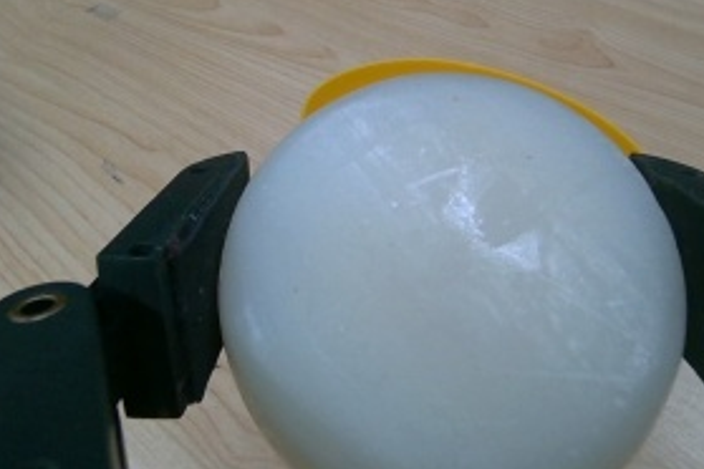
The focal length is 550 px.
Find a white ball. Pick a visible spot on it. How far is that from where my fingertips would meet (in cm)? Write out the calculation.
Where the fingertips would meet: at (433, 200), depth ≈ 11.2 cm
White ball: at (452, 286), depth ≈ 6.6 cm
Forward = object depth - fingertip depth = 6.6 - 11.2 = -4.6 cm
Right of the fingertips ≈ -0.1 cm
Down from the fingertips ≈ 0.8 cm
Distance = sqrt(forward^2 + right^2 + down^2) = sqrt((-4.6)^2 + (-0.1)^2 + 0.8^2) = 4.7 cm
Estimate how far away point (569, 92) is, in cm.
26.2
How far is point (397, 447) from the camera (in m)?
0.061
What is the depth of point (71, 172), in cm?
26.2
